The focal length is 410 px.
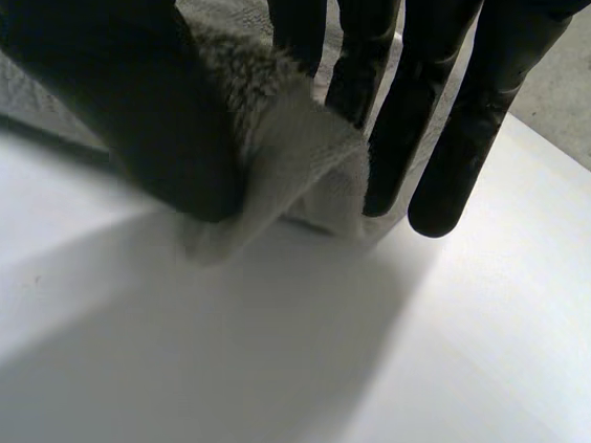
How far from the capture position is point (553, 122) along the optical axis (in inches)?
22.43

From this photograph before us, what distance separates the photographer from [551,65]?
55.0 cm

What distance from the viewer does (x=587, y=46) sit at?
0.52 metres

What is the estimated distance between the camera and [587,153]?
56.0 cm

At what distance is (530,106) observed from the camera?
1.899ft
